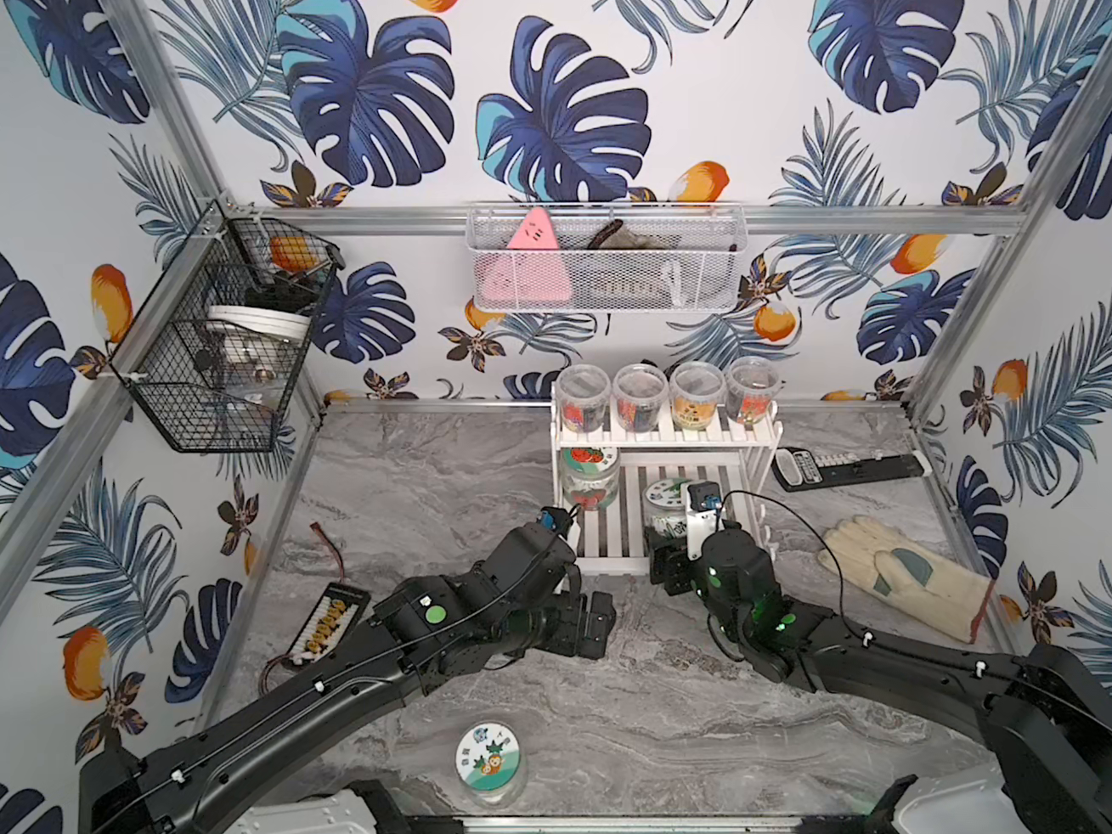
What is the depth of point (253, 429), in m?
0.775
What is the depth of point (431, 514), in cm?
108.3
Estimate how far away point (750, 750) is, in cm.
84.3
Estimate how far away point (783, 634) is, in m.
0.646
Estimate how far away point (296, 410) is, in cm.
122.4
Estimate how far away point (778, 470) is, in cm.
113.1
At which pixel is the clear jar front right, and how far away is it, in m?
(697, 389), 0.792 m
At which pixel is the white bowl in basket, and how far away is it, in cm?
(267, 328), 80.9 cm
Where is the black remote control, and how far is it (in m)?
(793, 468), 1.137 m
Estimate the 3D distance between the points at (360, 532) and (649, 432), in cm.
53.6
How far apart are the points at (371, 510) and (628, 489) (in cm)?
45.6
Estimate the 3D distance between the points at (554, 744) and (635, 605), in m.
0.237
